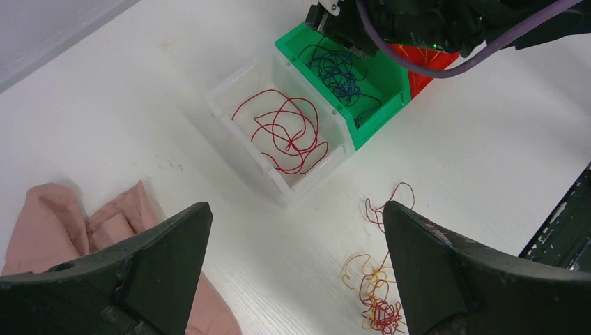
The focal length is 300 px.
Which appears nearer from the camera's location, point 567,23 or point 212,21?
point 567,23

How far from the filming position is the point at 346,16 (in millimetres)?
300

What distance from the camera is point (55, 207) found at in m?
0.371

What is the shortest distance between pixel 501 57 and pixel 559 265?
0.351 meters

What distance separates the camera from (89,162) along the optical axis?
41.8 centimetres

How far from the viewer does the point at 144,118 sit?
43.9 centimetres

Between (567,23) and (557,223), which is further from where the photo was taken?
(557,223)

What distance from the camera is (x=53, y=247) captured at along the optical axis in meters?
0.343

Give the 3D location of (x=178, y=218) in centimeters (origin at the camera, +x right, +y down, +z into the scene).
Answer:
(-4.7, 1.9, 11.7)

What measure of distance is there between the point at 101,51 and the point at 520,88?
684 millimetres

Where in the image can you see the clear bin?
(217,94)

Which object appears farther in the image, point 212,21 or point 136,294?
point 212,21

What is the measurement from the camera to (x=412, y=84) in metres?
0.437

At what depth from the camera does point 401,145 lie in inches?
18.52

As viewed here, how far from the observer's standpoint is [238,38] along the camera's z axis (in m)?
0.480

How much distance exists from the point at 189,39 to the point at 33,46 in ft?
0.708

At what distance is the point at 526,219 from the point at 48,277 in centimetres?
57.6

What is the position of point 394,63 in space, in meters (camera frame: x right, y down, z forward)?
(0.129, -0.144, 0.412)
